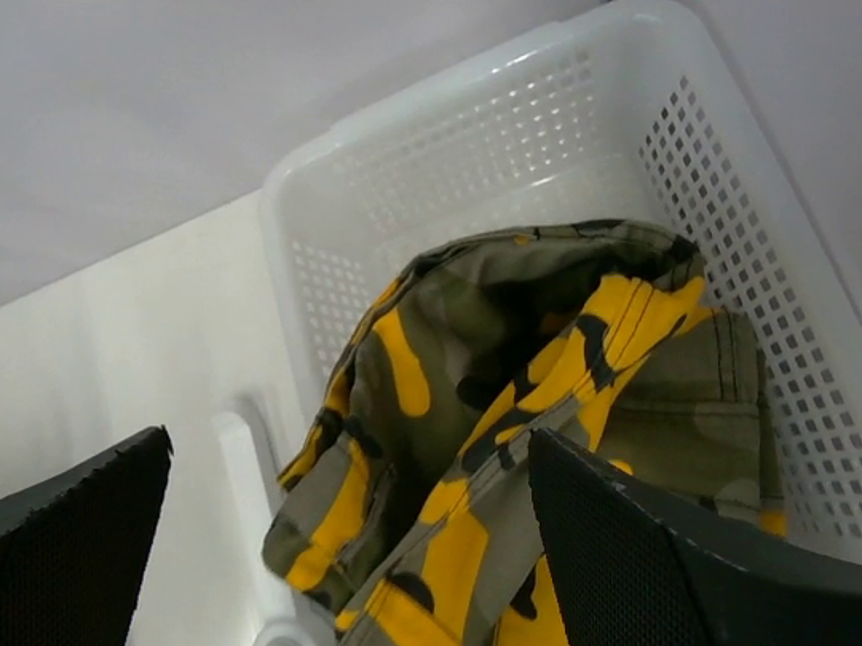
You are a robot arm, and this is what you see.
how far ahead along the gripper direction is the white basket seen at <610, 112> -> 11.0 inches
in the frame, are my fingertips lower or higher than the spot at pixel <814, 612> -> higher
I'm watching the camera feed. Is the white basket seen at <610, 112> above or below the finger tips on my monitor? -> above
